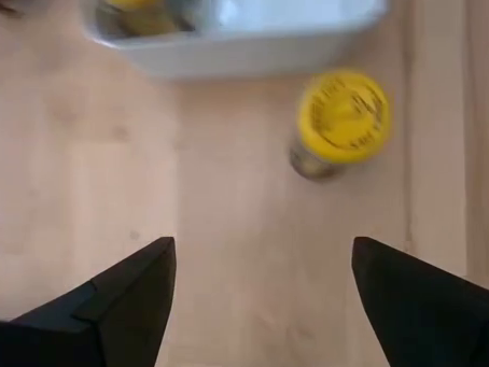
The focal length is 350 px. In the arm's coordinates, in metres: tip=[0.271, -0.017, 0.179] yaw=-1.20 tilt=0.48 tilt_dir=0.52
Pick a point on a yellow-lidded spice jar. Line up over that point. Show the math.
Yellow-lidded spice jar: pixel (344, 120)
Going straight down, the gripper lands at: (262, 247)
Gap right in the image ~ 0.044 m
Gap up in the image ~ 0.068 m
Image right, in the arm's axes = (cos(yaw), sin(yaw)) = (cos(-1.20), sin(-1.20)) = (0.362, -0.932)
Image up, in the arm's axes = (-sin(yaw), cos(yaw)) = (0.932, 0.362)
Move = gap right * image right + gap up * image up = 0.044 * (0.362, -0.932) + 0.068 * (0.932, 0.362) = (0.079, -0.016) m
Goal = tip + move = (0.271, -0.017) + (0.079, -0.016) = (0.350, -0.033) m
Distance to move = sqrt(0.079**2 + (-0.016)**2) = 0.081 m
Lined up to begin with (within 0.02 m)? 0.081 >= 0.02, so no
